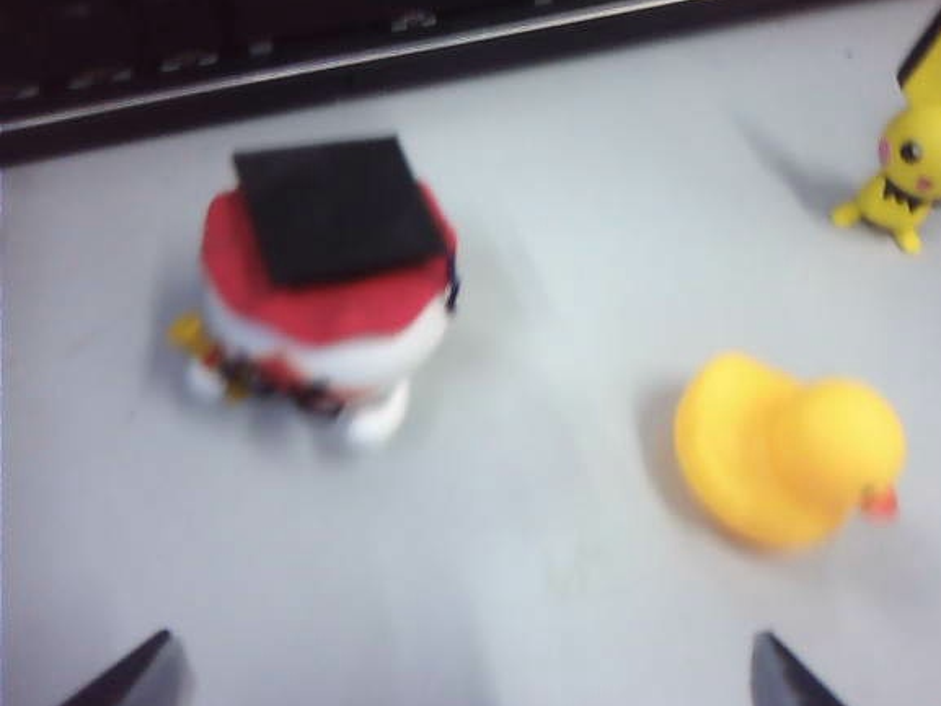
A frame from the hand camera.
width of the yellow duck at pixel column 780, row 455? Use centimetres. A rough figure will do. Spell it out.
five centimetres
